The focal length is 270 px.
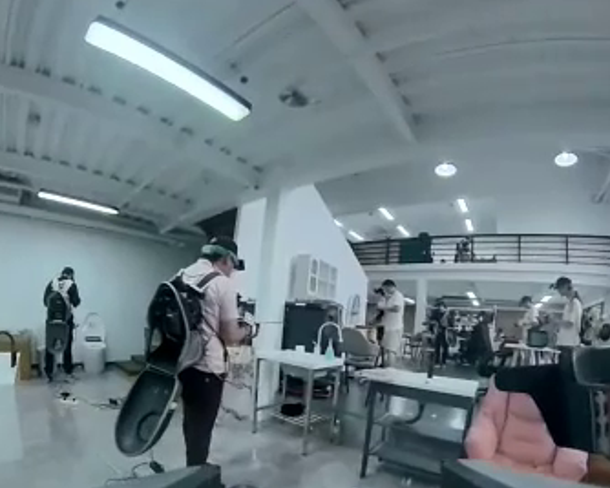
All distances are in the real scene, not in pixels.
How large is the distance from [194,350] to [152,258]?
15.647ft

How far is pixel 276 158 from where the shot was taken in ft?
10.50

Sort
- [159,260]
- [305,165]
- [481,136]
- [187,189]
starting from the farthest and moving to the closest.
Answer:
[159,260], [187,189], [305,165], [481,136]

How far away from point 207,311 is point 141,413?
2.060 ft

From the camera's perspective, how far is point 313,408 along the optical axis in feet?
7.55

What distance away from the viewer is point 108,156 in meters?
3.11

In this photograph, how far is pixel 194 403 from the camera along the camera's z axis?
49.83 inches

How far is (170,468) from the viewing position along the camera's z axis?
1394mm

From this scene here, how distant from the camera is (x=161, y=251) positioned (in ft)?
17.84

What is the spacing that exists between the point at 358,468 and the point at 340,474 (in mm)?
171

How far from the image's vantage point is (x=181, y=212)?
4.52 metres

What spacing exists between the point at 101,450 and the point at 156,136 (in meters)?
2.72

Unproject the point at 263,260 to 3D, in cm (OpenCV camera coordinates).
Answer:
(-44.4, 16.8, 301.4)

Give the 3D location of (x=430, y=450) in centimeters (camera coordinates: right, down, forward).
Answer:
(94.3, 148.7, 153.0)

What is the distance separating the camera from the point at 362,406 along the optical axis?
2285 mm

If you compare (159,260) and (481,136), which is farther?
(159,260)

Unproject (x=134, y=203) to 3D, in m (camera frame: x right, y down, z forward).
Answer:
(-2.712, -0.765, 4.265)

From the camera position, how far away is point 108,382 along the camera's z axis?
3.23 m

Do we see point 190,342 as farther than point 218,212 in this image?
No

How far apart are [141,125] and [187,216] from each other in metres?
2.10

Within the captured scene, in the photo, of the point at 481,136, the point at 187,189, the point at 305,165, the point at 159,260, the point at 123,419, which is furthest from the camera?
the point at 159,260

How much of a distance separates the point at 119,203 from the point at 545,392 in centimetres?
487.9
